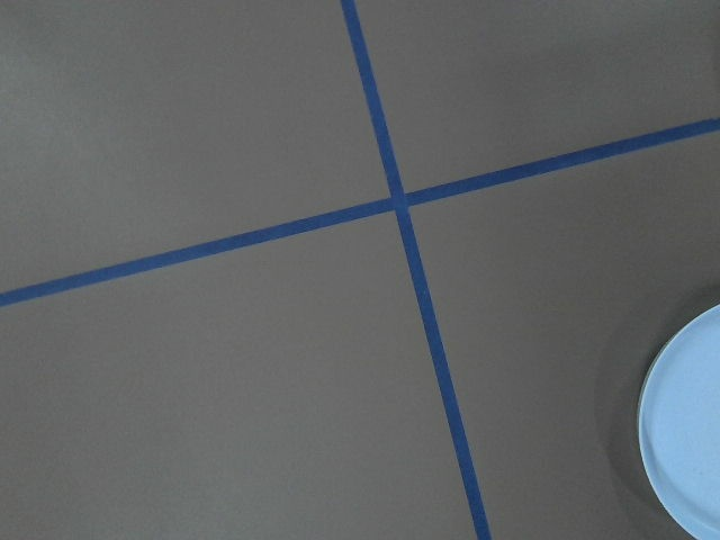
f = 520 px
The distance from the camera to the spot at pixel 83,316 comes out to 40.1 centimeters.
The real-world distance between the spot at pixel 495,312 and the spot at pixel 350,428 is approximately 14.0 centimeters.
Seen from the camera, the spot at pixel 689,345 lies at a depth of 38.0 centimeters.
